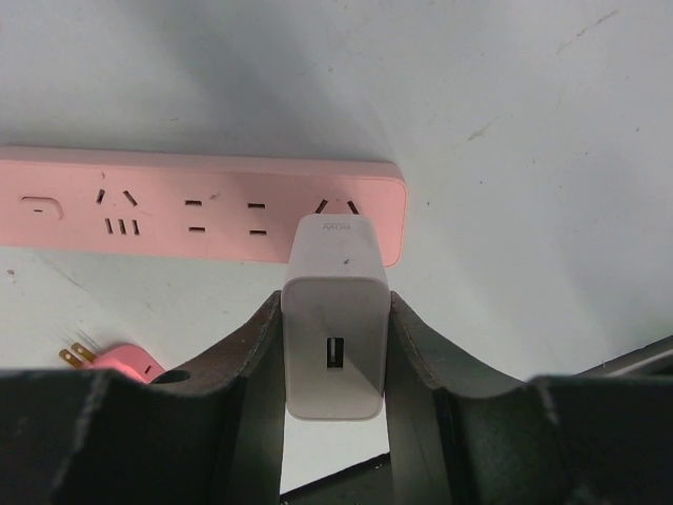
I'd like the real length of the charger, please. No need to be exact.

73 mm.

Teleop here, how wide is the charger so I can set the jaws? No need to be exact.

About 30 mm, judging by the image.

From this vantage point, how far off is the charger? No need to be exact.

I'd say 116 mm.

